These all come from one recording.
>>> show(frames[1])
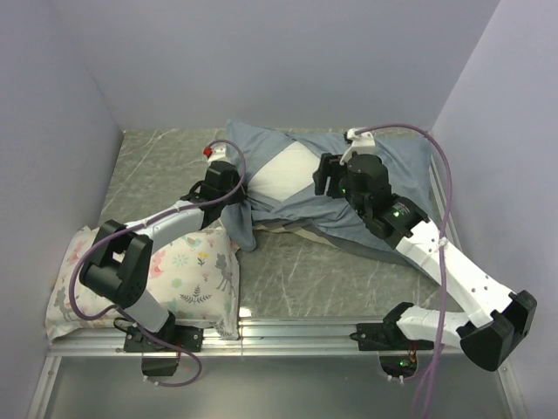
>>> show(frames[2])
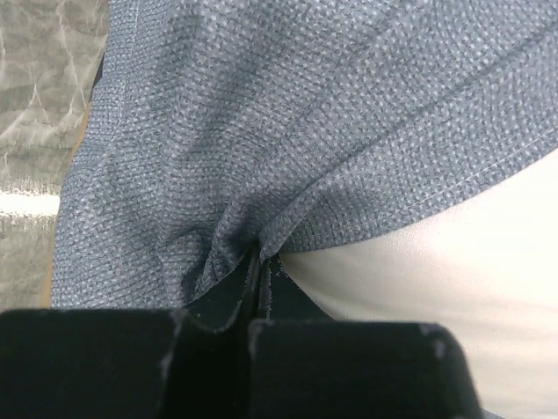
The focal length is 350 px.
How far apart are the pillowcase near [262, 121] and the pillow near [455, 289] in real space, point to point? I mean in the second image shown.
roughly 8.8 centimetres
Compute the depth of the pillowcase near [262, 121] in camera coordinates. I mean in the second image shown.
roughly 11.5 centimetres
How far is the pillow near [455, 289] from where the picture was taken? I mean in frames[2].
roughly 11.9 centimetres
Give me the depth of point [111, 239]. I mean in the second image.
roughly 12.1 centimetres
